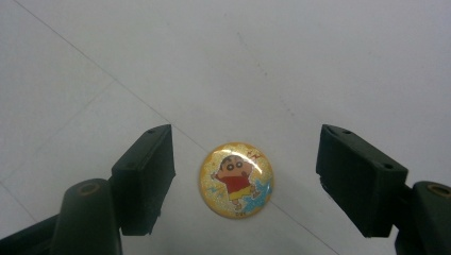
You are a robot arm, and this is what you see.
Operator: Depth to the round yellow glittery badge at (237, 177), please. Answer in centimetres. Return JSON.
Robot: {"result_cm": 13.7}
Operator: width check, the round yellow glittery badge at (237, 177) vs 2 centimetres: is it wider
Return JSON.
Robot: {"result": true}
